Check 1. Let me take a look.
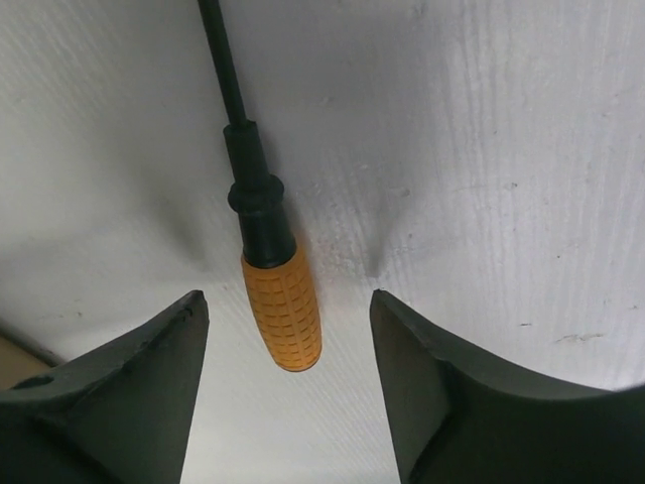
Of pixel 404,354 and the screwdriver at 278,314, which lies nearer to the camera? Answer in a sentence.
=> That would be pixel 404,354.
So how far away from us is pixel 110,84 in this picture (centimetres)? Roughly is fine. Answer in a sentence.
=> The camera is 11 centimeters from pixel 110,84.
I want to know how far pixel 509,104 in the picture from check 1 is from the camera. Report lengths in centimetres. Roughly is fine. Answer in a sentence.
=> The depth is 11 centimeters.
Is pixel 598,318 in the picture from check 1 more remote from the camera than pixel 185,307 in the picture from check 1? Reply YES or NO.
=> YES.
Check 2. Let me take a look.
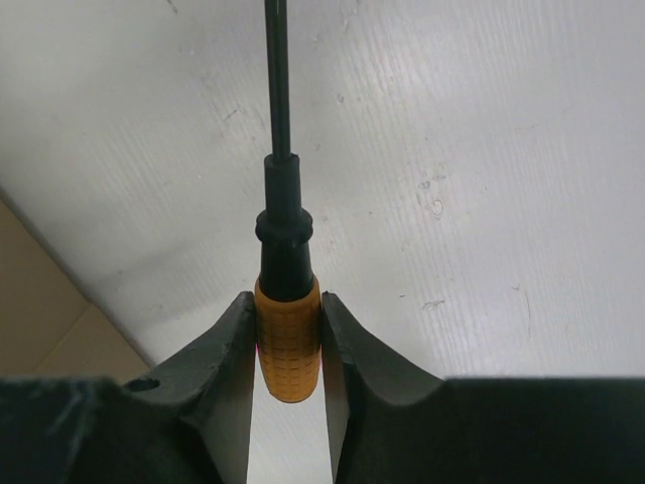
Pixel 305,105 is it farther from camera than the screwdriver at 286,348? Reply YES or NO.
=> YES.
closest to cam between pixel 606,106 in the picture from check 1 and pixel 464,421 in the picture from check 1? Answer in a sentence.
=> Pixel 464,421 in the picture from check 1 is nearer.
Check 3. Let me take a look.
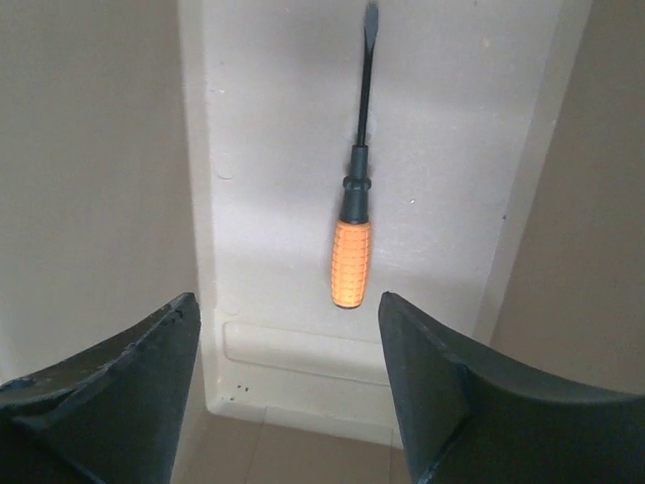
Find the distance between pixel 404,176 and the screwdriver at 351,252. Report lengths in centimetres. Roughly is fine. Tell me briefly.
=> ~5 centimeters
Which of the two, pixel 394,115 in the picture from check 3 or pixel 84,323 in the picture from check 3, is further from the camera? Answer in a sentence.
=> Pixel 394,115 in the picture from check 3 is farther.
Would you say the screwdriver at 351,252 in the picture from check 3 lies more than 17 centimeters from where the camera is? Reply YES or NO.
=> YES.
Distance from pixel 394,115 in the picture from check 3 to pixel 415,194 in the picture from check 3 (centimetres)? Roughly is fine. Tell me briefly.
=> About 5 centimeters, straight-line.
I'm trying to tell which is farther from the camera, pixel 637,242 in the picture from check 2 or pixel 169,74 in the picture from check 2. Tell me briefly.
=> Pixel 637,242 in the picture from check 2, I'd say.
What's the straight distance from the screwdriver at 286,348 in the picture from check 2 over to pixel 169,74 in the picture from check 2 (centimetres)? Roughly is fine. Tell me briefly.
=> approx 19 centimeters
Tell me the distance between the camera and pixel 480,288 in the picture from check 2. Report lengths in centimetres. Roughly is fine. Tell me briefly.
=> Roughly 32 centimeters.
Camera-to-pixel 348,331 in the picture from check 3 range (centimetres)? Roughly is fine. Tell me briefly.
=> About 30 centimeters from the camera.
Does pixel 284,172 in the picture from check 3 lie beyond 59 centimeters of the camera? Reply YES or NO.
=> NO.
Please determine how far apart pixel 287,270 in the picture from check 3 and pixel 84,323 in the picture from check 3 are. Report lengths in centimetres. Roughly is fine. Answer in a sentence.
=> I'd say 14 centimeters.
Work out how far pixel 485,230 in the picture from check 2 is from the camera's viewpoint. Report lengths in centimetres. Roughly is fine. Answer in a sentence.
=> It's 30 centimeters away.
